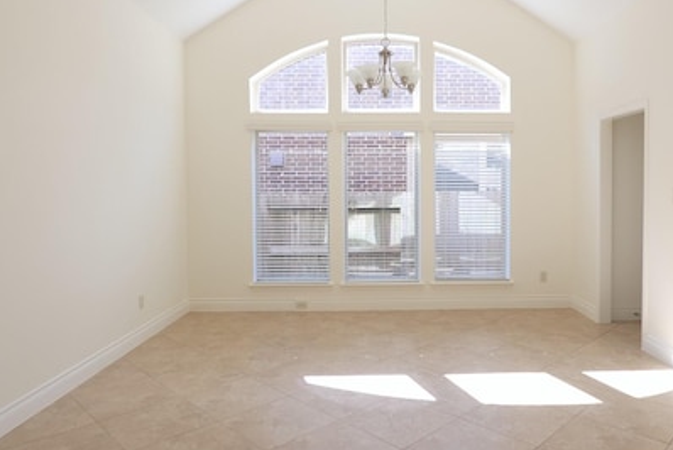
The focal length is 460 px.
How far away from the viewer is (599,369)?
11.0 feet

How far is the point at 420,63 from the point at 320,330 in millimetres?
3055

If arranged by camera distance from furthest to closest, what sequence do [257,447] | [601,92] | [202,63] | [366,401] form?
[202,63]
[601,92]
[366,401]
[257,447]

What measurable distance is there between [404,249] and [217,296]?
2166 mm

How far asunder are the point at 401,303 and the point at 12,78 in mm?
3937

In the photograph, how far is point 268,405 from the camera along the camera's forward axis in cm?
303

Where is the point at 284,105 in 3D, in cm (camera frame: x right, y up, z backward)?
(-56, 136, -516)

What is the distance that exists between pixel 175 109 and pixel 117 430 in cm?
321

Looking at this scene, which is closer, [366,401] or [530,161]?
[366,401]

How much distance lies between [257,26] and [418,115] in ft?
6.68

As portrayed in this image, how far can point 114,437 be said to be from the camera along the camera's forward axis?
108 inches

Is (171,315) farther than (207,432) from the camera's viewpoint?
Yes

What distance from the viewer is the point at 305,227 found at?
523 centimetres

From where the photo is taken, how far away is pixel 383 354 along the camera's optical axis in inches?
151

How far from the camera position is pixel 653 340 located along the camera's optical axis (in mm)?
3552

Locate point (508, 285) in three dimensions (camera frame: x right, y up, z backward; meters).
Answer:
(1.96, -0.67, -5.04)

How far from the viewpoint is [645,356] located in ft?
11.7

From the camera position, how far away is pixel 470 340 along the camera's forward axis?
4.08m

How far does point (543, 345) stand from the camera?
3853mm

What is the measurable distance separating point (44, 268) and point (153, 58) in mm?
2278

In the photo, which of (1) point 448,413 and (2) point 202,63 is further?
(2) point 202,63

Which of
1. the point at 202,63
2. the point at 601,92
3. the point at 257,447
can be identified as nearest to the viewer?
the point at 257,447

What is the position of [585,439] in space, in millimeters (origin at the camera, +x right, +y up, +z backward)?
(1361, -1155, -2436)
